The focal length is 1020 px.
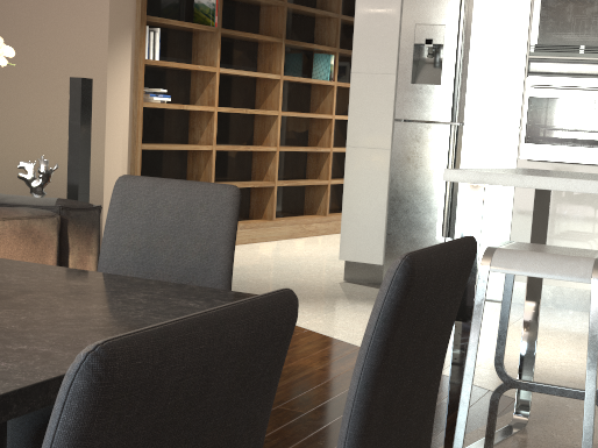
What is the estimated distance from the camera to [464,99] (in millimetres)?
6836

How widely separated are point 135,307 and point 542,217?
7.57ft

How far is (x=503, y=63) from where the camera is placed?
22.0ft

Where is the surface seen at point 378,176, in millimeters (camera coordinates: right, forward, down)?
(556, 7135, -329)

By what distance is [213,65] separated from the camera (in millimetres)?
8506

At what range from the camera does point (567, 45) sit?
656 cm

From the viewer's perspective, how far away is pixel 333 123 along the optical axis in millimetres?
10064

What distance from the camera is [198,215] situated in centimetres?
254

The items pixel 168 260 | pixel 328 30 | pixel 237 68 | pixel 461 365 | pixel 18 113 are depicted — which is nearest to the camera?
pixel 168 260

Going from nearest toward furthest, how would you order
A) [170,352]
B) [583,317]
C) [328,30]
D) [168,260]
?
[170,352], [168,260], [583,317], [328,30]

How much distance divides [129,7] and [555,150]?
326 centimetres

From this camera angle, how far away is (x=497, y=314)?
20.8ft

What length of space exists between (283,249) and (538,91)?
299 centimetres

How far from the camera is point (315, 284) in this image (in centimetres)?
709

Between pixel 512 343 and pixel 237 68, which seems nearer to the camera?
pixel 512 343

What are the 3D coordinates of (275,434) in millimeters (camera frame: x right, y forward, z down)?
(-87, 3675, 763)

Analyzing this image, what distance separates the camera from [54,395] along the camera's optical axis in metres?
1.43

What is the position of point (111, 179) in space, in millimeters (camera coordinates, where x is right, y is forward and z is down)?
(-1395, 7640, -326)

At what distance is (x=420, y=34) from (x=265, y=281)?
1980 millimetres

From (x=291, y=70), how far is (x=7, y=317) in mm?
8226

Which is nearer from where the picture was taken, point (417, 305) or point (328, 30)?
point (417, 305)

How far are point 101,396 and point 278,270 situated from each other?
6.88 meters

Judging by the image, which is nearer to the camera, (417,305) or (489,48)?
(417,305)
